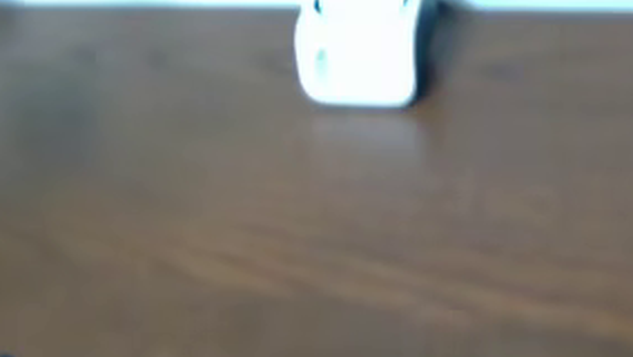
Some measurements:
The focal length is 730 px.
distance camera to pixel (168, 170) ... 20.0 inches
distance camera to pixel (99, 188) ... 19.9 inches
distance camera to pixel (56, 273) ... 17.4 inches
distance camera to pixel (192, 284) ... 16.3 inches
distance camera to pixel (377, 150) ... 18.9 inches
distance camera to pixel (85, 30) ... 28.9 inches
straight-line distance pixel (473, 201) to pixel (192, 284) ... 6.6 inches
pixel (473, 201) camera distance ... 16.7 inches
